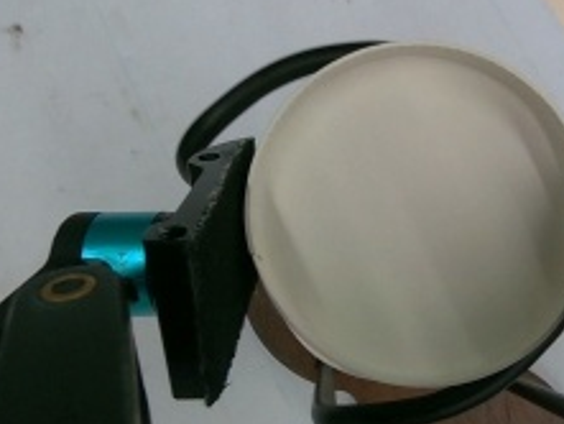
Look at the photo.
distance camera to the topmost disc located at (417, 210) = 0.10 meters
nearest to cam (the spot at (72, 98)|the spot at (501, 366)) = the spot at (501, 366)
range to the spot at (330, 300) = 0.10 meters
distance camera to the spot at (266, 236) = 0.10 meters
lens-to-spot at (498, 197) distance = 0.09 meters
the spot at (187, 241) distance to camera = 0.08 meters
viewer distance to the spot at (414, 374) = 0.09 meters
